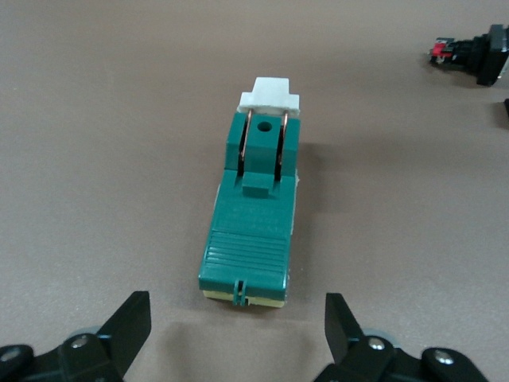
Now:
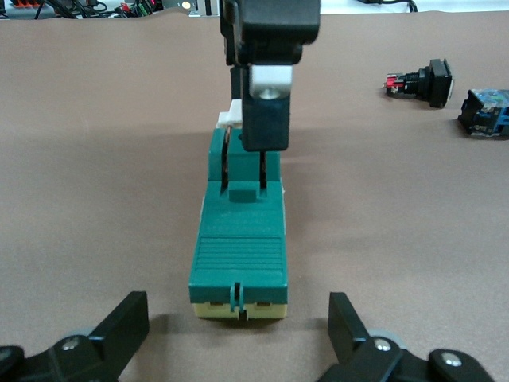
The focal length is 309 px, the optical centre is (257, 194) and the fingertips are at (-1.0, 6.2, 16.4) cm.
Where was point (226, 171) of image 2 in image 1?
[242, 160]
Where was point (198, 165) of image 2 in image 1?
[219, 137]
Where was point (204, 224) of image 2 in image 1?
[217, 217]
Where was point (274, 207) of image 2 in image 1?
[285, 205]
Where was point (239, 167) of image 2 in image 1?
[256, 158]
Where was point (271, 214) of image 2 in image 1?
[281, 213]
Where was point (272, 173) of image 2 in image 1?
[287, 166]
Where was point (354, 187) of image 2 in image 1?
[371, 177]
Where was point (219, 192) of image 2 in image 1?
[233, 182]
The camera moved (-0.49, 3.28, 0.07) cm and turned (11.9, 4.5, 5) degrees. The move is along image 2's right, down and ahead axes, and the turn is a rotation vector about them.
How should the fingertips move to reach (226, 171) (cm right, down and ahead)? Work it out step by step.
In image 1: (242, 160)
Lens distortion: small
With the camera's turn undone = (242, 160) rotated by (-11.9, -4.5, -5) degrees = (217, 227)
Parallax in y = 227 - 171 = 56 px
Pixels from centre = 227 - 194 = 33 px
Depth = (focal length * move down - pixels from centre * move ahead) / parallax = (309 * 3.28 - 33 * 0.07) / 56 = (1013.52 - 2.31) / 56 = 1011.21 / 56 = 18.1 cm
Right of the camera = (x - centre x) * depth / focal length = (226 - 257) * 18.1 / 309 = -1.8 cm
Down from the camera = (y - centre y) * depth / focal length = (171 - 194) * 18.1 / 309 = -1.3 cm
Offset = (right, down, depth) - fingertips = (-1.8, -1.3, 18.1) - (-1.0, 6.2, 16.4) = (-0.8, -7.5, 1.7) cm
Between the fingers? no
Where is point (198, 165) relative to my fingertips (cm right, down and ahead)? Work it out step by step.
In image 1: (219, 137)
Lens distortion: small
With the camera's turn undone = (219, 137) rotated by (-11.9, -4.5, -5) degrees = (193, 206)
Parallax in y = 206 - 165 = 41 px
Pixels from centre = 206 - 194 = 12 px
Depth = (focal length * move down - pixels from centre * move ahead) / parallax = (309 * 3.28 - 12 * 0.07) / 41 = (1013.52 - 0.84) / 41 = 1012.68 / 41 = 24.7 cm
Right of the camera = (x - centre x) * depth / focal length = (198 - 257) * 24.7 / 309 = -4.7 cm
Down from the camera = (y - centre y) * depth / focal length = (165 - 194) * 24.7 / 309 = -2.3 cm
Offset = (right, down, depth) - fingertips = (-4.7, -2.3, 24.7) - (-1.0, 6.2, 16.4) = (-3.7, -8.5, 8.3) cm
Between the fingers? no
